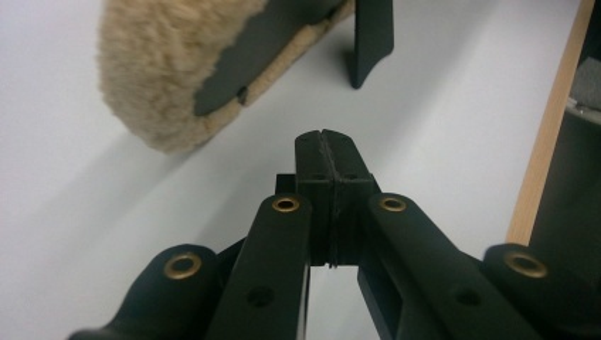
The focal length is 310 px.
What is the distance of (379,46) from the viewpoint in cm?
20.4

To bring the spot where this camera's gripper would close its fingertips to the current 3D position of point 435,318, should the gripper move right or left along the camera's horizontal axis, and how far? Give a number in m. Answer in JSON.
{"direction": "right", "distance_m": 0.017}

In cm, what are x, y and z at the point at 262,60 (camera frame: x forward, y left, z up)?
(17.7, 2.2, 6.4)

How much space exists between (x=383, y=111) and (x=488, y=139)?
73 millimetres

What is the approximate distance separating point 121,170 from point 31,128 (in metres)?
0.055

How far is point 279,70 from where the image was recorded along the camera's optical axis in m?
0.199

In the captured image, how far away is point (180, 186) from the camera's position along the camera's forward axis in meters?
0.162

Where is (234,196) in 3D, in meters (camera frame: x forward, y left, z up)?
(0.164, 0.035, -0.014)

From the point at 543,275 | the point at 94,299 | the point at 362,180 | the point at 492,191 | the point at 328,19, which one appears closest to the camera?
the point at 543,275

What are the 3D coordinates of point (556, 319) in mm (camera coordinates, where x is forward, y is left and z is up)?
(50, -42, -24)

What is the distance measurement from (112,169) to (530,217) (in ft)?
0.792

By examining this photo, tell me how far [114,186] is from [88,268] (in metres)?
0.041

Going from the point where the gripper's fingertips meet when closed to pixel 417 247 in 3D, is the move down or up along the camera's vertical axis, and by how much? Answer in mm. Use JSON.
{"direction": "down", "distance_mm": 21}

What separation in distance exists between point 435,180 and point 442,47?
11.7cm

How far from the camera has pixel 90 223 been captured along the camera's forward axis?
0.148 metres

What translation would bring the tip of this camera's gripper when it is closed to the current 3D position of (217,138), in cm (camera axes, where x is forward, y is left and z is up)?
(7.0, 5.3, 1.4)

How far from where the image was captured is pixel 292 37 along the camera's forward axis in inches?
7.69

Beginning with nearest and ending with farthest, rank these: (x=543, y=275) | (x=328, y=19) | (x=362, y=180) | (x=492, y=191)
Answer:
(x=543, y=275)
(x=362, y=180)
(x=492, y=191)
(x=328, y=19)

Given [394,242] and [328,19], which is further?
[328,19]

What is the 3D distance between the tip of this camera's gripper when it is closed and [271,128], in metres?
0.083

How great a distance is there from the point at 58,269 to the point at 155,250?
0.135 ft

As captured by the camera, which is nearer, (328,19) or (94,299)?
(94,299)

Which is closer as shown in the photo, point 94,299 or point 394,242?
point 394,242

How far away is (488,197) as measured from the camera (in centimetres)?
18.4

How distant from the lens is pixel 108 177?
15.9 centimetres

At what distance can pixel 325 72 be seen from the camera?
209 mm

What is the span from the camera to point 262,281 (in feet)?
0.185
